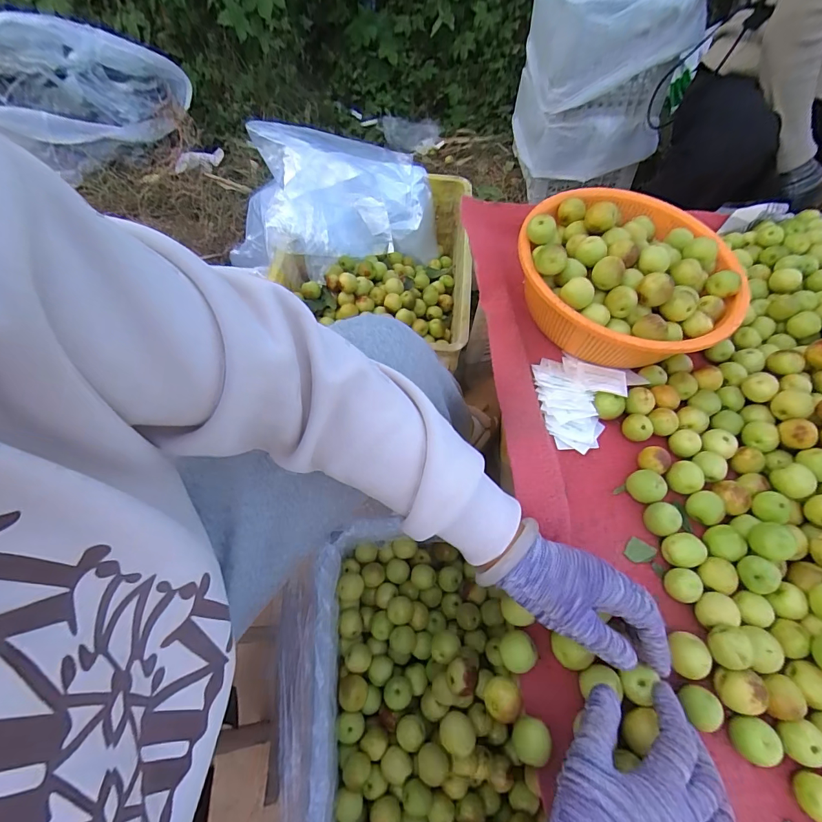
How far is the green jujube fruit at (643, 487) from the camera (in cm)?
43.3
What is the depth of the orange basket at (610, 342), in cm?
51.0
